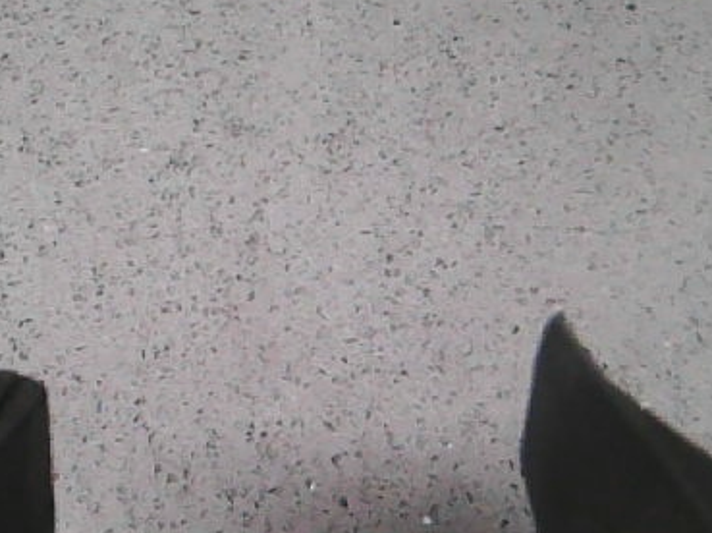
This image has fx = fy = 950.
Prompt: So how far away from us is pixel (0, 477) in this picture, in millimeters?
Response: Close to 98 millimeters.

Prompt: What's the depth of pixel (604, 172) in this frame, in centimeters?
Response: About 31 centimeters from the camera.

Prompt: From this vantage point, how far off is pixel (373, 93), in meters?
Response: Roughly 0.31 meters.

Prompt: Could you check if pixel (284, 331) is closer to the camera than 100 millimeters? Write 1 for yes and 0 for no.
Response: 0

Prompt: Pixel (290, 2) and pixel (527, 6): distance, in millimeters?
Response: ~84 millimeters

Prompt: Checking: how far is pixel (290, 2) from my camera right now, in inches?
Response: It's 13 inches away.

